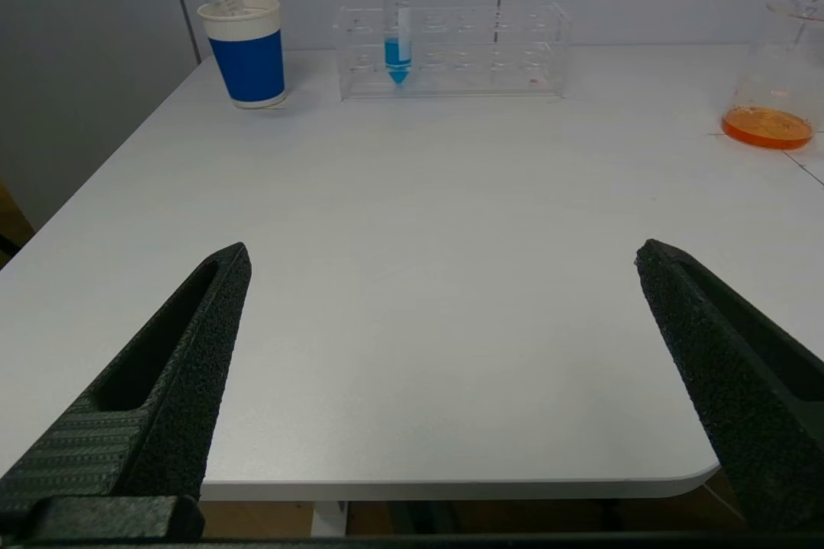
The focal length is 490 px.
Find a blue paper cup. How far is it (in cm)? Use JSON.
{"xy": [241, 48], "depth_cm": 47.7}
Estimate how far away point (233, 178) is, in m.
0.416
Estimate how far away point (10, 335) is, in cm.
28.8
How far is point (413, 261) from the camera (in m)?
0.329
